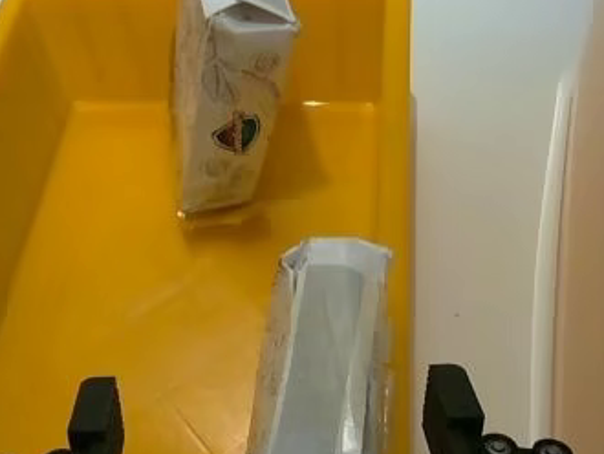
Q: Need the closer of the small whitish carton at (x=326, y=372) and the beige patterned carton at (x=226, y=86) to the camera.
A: It's the small whitish carton.
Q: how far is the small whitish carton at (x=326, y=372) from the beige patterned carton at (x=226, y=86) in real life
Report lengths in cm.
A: Somewhere around 13.4 centimetres.
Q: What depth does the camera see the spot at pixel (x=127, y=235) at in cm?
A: That's 32.3 centimetres.
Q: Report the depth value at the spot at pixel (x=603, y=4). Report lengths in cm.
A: That's 26.5 centimetres.
